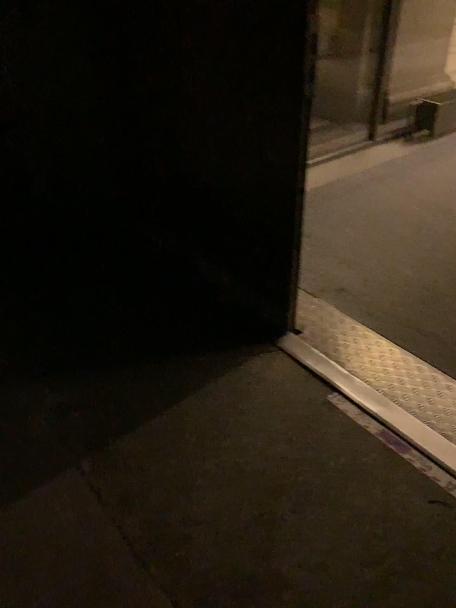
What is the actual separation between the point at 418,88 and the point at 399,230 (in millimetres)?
2718

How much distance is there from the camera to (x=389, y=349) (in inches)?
77.0

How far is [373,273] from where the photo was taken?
2.43 m

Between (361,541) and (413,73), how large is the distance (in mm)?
4574

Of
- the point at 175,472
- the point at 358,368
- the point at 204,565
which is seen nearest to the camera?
the point at 204,565

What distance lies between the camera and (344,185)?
3.29m

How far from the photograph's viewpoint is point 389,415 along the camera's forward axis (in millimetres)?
1617

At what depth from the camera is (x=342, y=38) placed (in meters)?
4.28

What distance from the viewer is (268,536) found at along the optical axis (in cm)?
131

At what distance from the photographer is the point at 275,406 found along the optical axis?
1678 millimetres

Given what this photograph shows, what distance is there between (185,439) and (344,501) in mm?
505

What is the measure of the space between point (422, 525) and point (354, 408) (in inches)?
16.4

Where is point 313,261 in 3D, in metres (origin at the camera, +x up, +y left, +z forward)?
(0.18, -0.43, 2.53)

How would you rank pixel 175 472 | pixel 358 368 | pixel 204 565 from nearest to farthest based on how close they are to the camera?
1. pixel 204 565
2. pixel 175 472
3. pixel 358 368

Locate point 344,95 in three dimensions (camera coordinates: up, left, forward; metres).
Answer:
(1.78, -1.03, 4.44)

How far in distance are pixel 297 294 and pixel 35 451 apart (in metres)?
1.23

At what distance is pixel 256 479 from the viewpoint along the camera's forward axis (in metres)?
1.45

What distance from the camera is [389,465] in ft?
4.83

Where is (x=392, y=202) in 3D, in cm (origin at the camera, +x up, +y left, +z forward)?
(58, -100, 307)

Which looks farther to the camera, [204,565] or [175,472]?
[175,472]

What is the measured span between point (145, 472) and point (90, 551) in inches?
9.9
